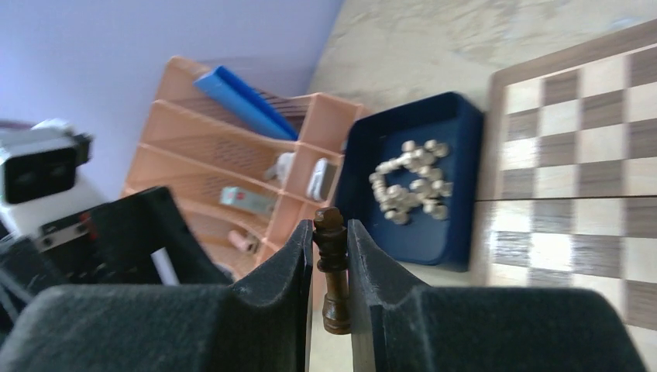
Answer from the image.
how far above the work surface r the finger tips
0.238 m
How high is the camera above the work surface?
0.327 m
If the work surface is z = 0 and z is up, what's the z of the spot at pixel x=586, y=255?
0.025 m
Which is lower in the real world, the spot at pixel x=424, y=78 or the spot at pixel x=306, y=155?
the spot at pixel x=424, y=78
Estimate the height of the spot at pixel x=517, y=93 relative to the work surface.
0.025 m
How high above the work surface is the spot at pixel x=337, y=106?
0.052 m
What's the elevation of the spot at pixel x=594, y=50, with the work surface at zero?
0.025 m
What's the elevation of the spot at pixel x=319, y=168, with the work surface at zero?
0.054 m
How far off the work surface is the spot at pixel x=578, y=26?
0.000 m
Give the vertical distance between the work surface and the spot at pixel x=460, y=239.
0.039 m
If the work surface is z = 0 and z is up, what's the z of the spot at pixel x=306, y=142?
0.078 m
